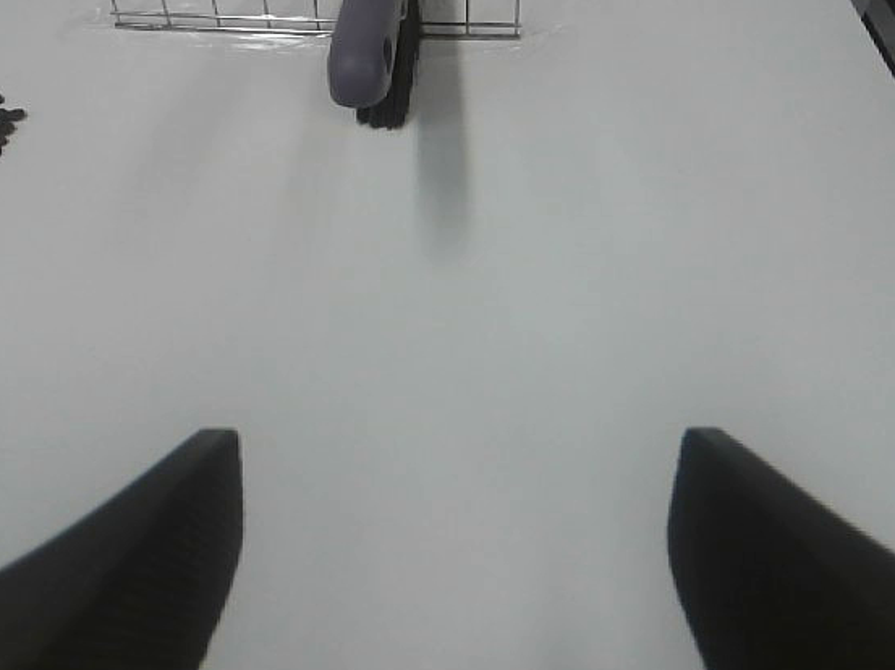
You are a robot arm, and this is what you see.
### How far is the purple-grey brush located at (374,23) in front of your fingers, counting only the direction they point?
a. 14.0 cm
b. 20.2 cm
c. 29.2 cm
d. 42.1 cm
c.

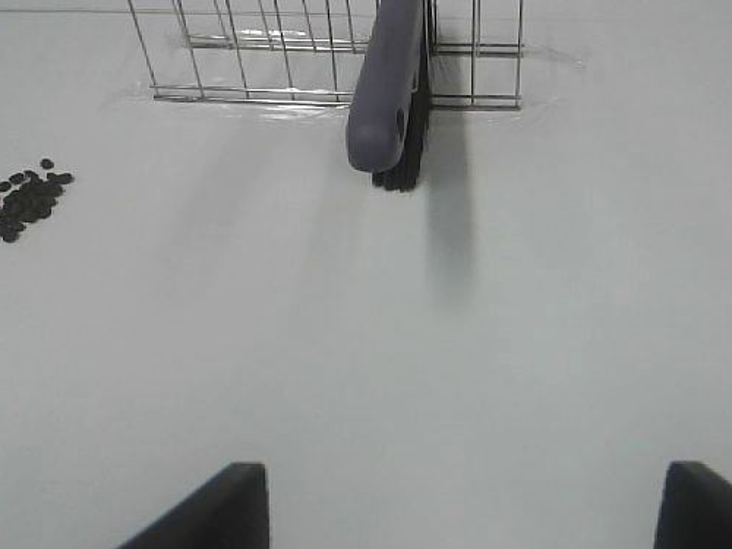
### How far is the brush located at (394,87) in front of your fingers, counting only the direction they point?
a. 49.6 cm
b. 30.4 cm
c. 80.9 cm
b.

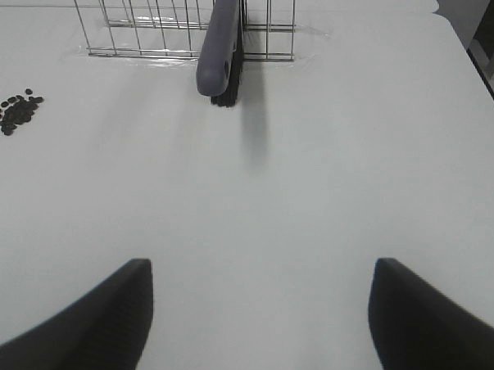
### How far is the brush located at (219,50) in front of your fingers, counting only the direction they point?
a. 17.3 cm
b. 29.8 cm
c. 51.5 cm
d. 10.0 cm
b.

